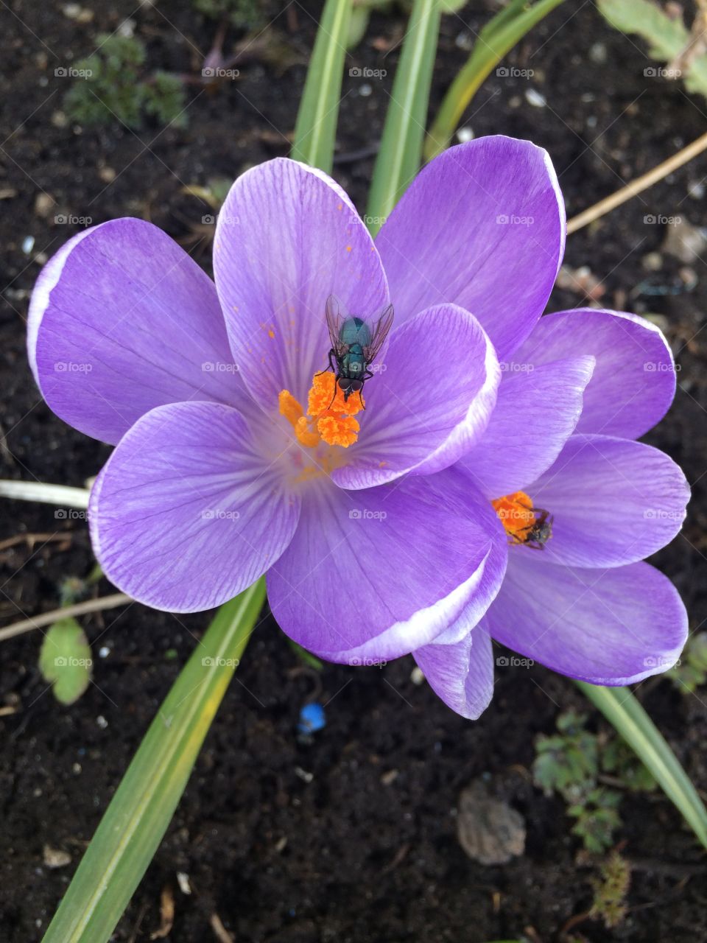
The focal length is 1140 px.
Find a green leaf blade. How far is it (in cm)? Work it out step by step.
Location: (66, 660)
Edges: (63, 619), (69, 703)
Span in the image = √((69 − 63)² + (703 − 619)²) = 84 px
Actual span ≈ 1.2 cm
Depth = focal length × actual span / span in the image = 1140 × 1.2 / 84 = 16.3 cm
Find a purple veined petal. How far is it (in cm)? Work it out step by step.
Location: (289, 272)
Edges: (275, 408), (297, 163)
Span in the image = √((297 − 275)² + (408 − 163)²) = 246 px
Actual span ≈ 2.6 cm
Depth = focal length × actual span / span in the image = 1140 × 2.6 / 246 = 12.0 cm
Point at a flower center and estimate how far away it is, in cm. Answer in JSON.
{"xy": [323, 413], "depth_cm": 12.6}
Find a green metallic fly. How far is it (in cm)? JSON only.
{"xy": [353, 345], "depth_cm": 12.1}
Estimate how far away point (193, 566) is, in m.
0.116
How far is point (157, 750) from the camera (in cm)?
13.1
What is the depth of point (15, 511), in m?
0.173
